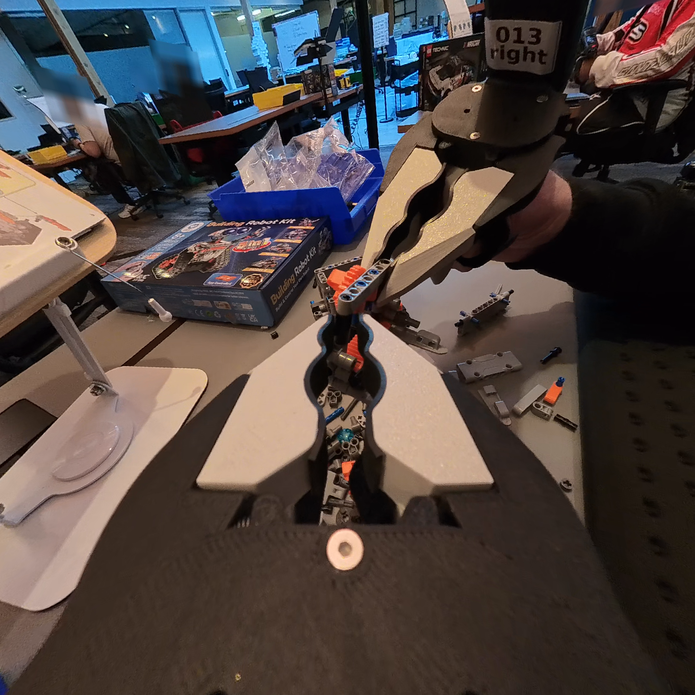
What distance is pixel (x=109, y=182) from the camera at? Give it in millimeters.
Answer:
3353 mm
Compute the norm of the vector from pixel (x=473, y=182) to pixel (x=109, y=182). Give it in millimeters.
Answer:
4611 mm
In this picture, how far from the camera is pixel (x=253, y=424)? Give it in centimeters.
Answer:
7.7 cm
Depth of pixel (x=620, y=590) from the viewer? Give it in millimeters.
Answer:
159 mm
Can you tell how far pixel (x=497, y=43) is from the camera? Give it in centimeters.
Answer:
16.3 cm
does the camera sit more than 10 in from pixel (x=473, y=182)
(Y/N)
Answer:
N
